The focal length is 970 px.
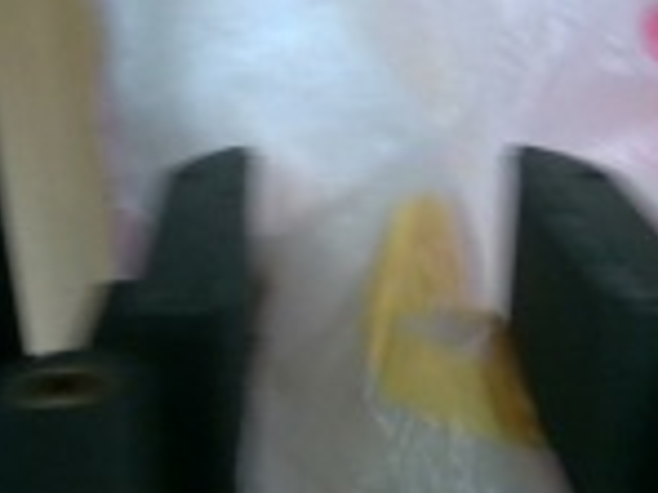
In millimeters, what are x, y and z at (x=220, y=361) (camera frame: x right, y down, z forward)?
(-8, 9, 75)

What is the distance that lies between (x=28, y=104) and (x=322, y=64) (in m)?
0.324

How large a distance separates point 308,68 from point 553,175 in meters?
0.030

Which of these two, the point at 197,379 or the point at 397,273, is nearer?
the point at 197,379

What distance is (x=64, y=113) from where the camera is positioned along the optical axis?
0.402 m

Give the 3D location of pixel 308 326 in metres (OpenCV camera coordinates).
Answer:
(-0.002, 0.008, 0.103)

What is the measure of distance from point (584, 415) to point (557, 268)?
13mm

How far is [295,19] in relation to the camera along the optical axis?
0.112 meters

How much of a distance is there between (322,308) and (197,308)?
30 mm

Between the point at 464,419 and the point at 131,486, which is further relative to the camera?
the point at 464,419

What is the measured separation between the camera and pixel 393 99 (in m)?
0.108

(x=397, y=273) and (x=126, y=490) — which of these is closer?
(x=126, y=490)

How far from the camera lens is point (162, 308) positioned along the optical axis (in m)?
0.074

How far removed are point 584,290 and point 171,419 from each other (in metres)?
0.035

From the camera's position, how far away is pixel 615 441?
0.255 feet

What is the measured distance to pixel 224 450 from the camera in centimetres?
7.6

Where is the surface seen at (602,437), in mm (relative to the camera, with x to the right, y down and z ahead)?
(22, 15, 79)

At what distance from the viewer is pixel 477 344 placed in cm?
10.1

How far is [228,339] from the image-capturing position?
0.075m

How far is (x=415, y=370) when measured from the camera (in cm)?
10.0
